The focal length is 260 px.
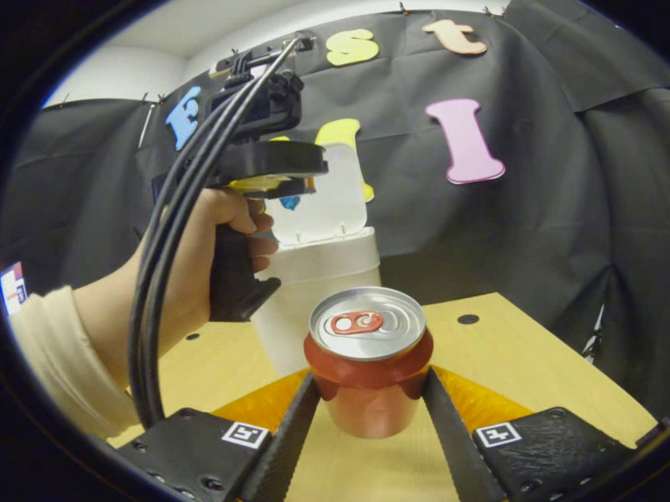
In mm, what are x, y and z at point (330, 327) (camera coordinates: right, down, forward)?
(-3, 39, 109)

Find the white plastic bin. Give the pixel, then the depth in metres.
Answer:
[316, 282], 0.294 metres

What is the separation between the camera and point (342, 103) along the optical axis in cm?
67.3

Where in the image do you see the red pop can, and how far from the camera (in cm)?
(369, 362), 9.6 cm

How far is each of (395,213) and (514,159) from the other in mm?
391

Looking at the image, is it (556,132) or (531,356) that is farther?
(556,132)

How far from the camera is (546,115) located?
44.8 centimetres

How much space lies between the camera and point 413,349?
0.101m

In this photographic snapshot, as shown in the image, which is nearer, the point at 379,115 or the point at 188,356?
the point at 188,356

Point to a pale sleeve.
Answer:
(58, 358)

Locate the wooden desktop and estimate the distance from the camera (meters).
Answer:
(497, 355), 0.350 meters

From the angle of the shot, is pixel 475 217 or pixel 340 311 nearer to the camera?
pixel 340 311

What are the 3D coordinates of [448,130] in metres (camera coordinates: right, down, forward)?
(0.295, -0.379, 0.568)

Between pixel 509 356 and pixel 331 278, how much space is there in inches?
13.97

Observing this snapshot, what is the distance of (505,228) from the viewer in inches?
22.53

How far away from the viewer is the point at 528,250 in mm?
560

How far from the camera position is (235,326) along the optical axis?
0.774 metres

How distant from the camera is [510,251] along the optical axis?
580mm

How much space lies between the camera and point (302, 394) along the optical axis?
106 millimetres

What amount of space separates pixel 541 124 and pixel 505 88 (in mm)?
171

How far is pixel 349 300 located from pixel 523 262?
2.254 feet
